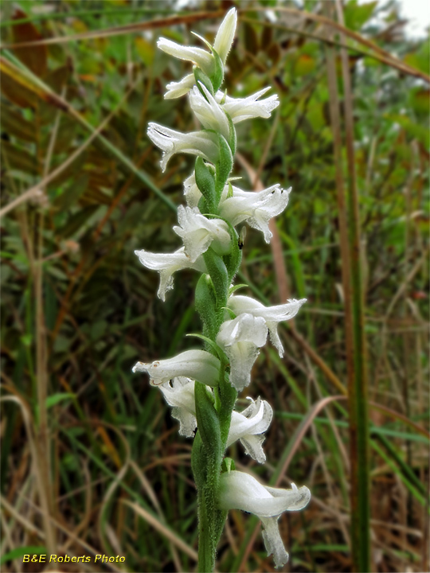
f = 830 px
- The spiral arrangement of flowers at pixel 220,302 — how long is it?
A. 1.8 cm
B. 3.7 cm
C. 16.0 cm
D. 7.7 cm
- D
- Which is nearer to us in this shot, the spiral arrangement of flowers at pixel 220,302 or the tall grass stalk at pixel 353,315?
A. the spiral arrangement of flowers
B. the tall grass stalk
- A
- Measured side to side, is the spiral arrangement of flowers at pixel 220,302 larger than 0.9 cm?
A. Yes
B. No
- A
